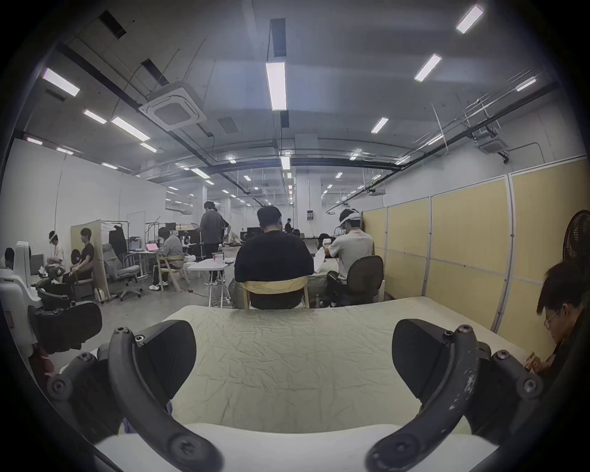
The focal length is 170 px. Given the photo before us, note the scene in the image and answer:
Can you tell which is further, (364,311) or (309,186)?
(309,186)

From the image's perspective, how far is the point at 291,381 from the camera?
20.76 inches

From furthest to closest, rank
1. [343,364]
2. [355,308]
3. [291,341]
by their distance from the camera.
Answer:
[355,308] > [291,341] > [343,364]

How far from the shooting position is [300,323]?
102.0 cm

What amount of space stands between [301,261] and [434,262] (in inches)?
51.43

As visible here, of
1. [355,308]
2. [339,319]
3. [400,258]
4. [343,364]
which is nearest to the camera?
[343,364]

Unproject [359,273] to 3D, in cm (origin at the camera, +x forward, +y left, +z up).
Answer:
(162.3, -63.4, -37.0)

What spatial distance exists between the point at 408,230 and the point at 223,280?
7.724ft

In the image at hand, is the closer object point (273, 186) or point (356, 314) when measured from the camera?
point (356, 314)

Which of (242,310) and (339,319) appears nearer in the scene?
(339,319)

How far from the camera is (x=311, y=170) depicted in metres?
6.13

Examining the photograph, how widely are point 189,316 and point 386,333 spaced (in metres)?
1.29

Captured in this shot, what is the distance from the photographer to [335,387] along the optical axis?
18.92 inches

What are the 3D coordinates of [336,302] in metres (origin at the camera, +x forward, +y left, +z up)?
(1.747, -0.440, -0.701)

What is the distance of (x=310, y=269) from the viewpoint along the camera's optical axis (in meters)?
1.38

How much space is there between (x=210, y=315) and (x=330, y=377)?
92.8cm

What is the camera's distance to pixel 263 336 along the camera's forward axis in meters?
0.87

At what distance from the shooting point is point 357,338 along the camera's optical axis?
0.80 meters

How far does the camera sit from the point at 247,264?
1.19 metres

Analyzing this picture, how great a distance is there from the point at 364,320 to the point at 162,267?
352.7 cm

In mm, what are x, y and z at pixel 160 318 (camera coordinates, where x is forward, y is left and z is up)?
(1675, 1766, -1077)

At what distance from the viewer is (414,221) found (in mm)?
1662

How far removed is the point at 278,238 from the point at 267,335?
0.69 metres
